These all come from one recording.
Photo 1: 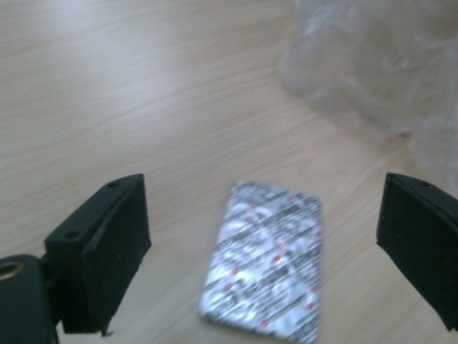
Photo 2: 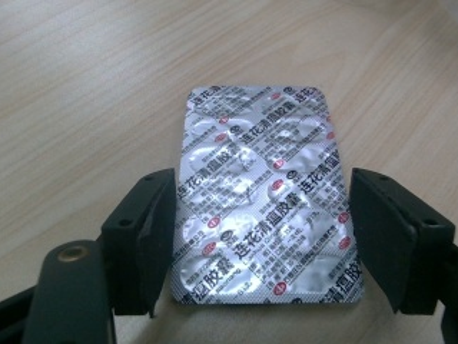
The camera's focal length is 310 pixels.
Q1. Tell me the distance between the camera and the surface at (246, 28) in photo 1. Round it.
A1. ~34 cm.

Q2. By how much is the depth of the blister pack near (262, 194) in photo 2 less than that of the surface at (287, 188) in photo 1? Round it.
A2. 12 cm.

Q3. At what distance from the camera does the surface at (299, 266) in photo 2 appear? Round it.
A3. ~9 cm.

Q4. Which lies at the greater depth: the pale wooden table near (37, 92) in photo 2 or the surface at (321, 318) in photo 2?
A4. The pale wooden table near (37, 92) in photo 2.

